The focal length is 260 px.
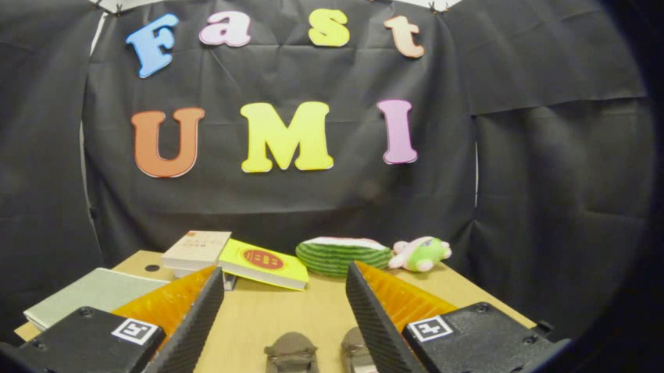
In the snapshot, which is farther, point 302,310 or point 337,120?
point 337,120

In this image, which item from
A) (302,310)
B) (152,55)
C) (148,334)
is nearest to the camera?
(148,334)

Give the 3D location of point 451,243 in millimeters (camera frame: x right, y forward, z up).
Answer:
(560, 1066, -299)

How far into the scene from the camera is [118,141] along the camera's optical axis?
76.5 cm

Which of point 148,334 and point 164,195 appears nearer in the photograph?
point 148,334

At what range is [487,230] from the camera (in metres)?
0.967

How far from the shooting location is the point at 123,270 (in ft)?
1.877

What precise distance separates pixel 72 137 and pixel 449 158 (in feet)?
5.364

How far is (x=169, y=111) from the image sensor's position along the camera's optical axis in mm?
811

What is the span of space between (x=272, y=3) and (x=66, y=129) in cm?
110.3

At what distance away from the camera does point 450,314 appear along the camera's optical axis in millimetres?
82

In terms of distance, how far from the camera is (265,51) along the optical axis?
0.840 m

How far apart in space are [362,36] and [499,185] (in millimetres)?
904

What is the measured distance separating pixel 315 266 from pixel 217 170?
1.734 feet

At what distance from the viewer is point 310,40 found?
866 millimetres

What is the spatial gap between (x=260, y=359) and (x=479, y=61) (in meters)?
1.348

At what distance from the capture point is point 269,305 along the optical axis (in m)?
0.543

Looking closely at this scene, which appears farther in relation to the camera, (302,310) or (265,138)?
(265,138)

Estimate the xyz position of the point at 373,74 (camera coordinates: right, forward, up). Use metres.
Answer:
(0.181, 0.925, 0.502)

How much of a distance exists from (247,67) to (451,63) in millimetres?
911

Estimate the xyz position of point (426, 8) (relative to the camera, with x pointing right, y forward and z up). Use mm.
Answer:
(544, 926, 1002)

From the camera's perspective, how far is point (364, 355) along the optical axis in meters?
0.329

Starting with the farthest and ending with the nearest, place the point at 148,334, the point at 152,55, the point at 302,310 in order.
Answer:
the point at 152,55, the point at 302,310, the point at 148,334
